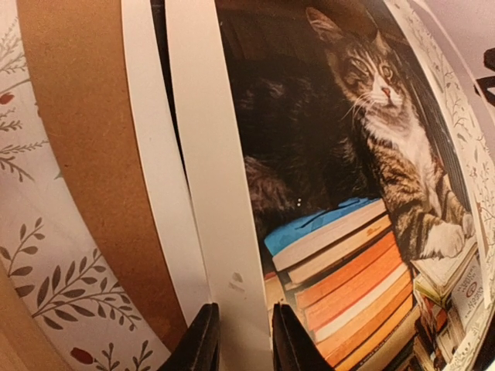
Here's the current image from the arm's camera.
Which way must you shift to be aligned with the brown backing board at pixel (73, 38): left or right?
(A) left
(B) right
-> (A)
How far sideways must you move the gripper to be aligned with the cat?
(A) 5 cm to the right
(B) 5 cm to the left
-> (A)
Please report the distance between the lens and the brown backing board at pixel (73, 38).
(A) 5 cm
(B) 10 cm
-> (B)
